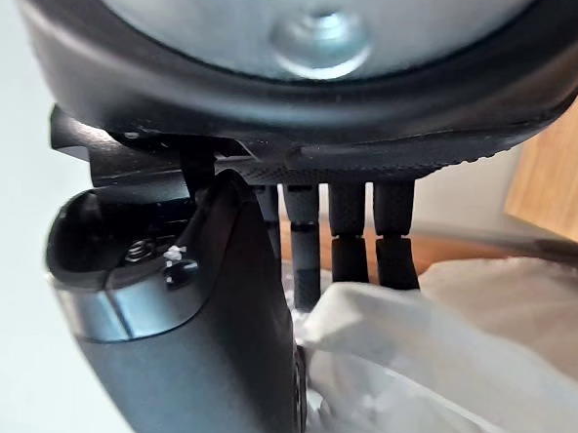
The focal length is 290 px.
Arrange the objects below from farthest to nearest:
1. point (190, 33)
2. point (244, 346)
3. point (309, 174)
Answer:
point (309, 174) > point (244, 346) > point (190, 33)

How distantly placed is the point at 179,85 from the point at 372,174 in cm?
8.0

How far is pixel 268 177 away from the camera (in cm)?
9.5

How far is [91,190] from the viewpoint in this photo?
6.6cm

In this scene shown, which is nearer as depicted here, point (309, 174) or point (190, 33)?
point (190, 33)

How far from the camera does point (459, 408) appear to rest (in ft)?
0.41

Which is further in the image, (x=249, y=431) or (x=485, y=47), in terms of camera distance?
(x=249, y=431)

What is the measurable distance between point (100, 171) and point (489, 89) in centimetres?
7.4

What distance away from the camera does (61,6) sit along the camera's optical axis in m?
0.04

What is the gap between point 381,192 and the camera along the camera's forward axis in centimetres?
13.3

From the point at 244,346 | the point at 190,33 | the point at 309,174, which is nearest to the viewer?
the point at 190,33

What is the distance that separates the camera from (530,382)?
13.4 cm

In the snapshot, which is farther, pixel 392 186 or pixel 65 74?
pixel 392 186

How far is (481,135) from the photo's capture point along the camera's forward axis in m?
0.06

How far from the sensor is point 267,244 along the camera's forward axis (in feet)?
0.25

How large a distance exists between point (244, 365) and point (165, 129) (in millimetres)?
51

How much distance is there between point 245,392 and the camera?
0.211ft

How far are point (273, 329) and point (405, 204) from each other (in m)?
0.09

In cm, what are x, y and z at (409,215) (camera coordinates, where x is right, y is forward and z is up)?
(5.7, 13.7, 0.1)

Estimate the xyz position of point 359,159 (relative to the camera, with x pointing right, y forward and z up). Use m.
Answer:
(0.017, 0.070, 0.014)

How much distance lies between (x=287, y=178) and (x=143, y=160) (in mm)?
46

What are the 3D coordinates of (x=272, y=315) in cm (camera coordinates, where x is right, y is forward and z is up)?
(-0.4, 7.3, -2.5)
